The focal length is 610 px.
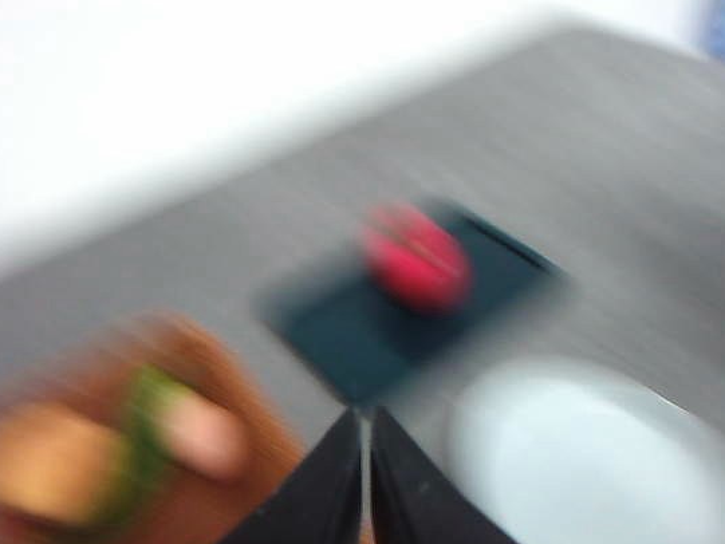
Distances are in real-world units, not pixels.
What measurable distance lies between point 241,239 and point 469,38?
1.816ft

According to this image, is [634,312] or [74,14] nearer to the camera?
[634,312]

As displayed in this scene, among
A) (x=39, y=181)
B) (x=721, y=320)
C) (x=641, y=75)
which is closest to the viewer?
(x=721, y=320)

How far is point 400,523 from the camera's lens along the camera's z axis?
0.274 ft

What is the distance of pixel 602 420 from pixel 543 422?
0.047m

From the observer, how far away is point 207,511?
0.445 m

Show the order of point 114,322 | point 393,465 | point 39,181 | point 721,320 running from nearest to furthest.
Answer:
1. point 393,465
2. point 721,320
3. point 114,322
4. point 39,181

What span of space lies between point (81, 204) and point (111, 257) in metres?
0.077

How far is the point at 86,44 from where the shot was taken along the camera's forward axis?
653 mm

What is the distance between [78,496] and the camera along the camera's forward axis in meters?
0.400

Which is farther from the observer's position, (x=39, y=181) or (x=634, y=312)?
(x=39, y=181)

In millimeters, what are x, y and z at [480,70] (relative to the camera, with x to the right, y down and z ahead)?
(205, -350, 1061)

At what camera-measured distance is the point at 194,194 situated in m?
0.811

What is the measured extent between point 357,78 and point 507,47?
360 millimetres

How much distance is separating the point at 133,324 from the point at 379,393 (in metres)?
0.274

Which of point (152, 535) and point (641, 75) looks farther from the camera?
point (641, 75)

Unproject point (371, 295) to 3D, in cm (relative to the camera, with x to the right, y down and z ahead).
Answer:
(1.0, 2.4, 63.0)

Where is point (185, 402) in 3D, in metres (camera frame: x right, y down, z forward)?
(-0.137, 0.102, 0.473)

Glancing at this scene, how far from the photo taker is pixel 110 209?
75.3 cm

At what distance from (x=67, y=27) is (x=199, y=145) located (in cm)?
20.1

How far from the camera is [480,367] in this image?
0.542 m

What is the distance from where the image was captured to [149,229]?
2.476 ft

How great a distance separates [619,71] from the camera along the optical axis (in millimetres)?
1018
